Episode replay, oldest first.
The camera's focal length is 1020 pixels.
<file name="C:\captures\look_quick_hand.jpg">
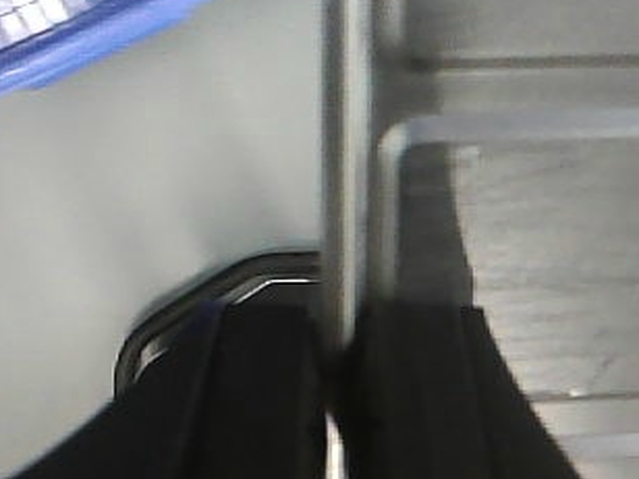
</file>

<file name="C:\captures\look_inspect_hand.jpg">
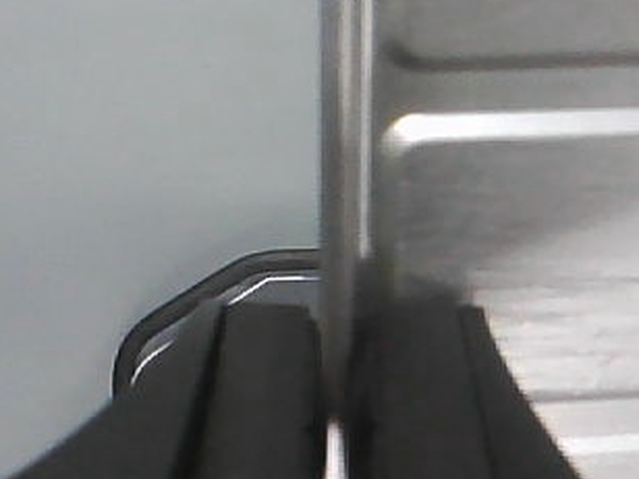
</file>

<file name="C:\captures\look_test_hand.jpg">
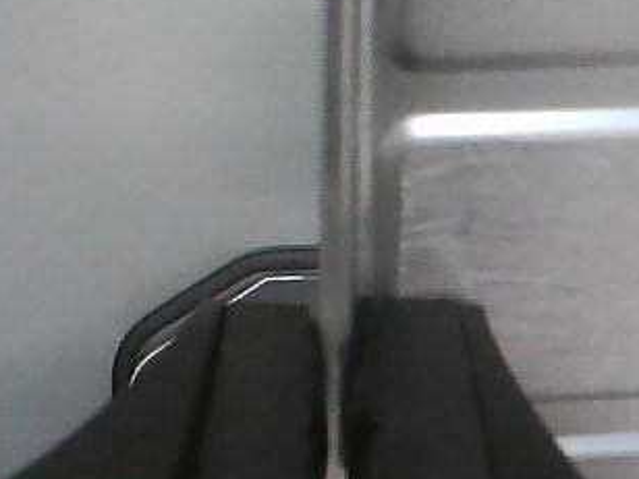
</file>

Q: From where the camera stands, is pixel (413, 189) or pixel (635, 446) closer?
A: pixel (413, 189)
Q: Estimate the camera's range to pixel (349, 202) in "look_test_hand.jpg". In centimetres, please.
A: roughly 11.6 cm
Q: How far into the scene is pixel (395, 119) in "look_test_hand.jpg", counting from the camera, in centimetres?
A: roughly 12.0 cm
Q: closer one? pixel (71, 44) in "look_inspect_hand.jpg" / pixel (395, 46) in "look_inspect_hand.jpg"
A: pixel (395, 46) in "look_inspect_hand.jpg"
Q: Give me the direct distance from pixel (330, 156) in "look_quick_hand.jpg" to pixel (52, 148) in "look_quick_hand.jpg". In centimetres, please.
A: roughly 82.4 cm
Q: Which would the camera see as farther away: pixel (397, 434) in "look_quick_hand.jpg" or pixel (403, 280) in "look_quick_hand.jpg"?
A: pixel (403, 280) in "look_quick_hand.jpg"
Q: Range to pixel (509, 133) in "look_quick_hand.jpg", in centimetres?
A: roughly 12.8 cm
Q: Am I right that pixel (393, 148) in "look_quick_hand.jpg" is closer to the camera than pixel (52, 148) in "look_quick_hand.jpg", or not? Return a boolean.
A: true
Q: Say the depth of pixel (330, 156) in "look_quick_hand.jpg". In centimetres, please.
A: roughly 11.2 cm
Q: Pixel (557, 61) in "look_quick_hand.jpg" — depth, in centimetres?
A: roughly 12.5 cm
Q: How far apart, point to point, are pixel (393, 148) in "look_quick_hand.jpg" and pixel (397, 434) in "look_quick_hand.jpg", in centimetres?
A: roughly 4.2 cm
